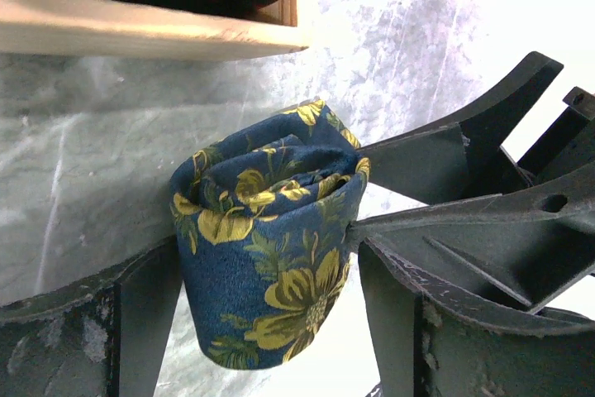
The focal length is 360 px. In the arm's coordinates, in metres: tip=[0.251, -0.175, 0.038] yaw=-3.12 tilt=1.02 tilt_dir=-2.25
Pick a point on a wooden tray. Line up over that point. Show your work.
Wooden tray: pixel (28, 26)
Spot straight below the gripper: (269, 242)
Gap right in the image: about -0.083 m
Gap up in the image: about 0.064 m
Image right, in the arm's axes = (cos(yaw), sin(yaw)) = (cos(-3.12), sin(-3.12)) = (-1.000, -0.022)
Image up, in the arm's axes = (-sin(yaw), cos(yaw)) = (0.022, -1.000)
Move = gap right * image right + gap up * image up = -0.083 * (-1.000, -0.022) + 0.064 * (0.022, -1.000) = (0.084, -0.062) m
Goal = tip + move = (0.251, -0.175) + (0.084, -0.062) = (0.335, -0.237) m
Distance to move = sqrt(0.084^2 + (-0.062)^2) = 0.104 m
Lined up before the move (within 0.02 m)? 0.104 >= 0.02, so no
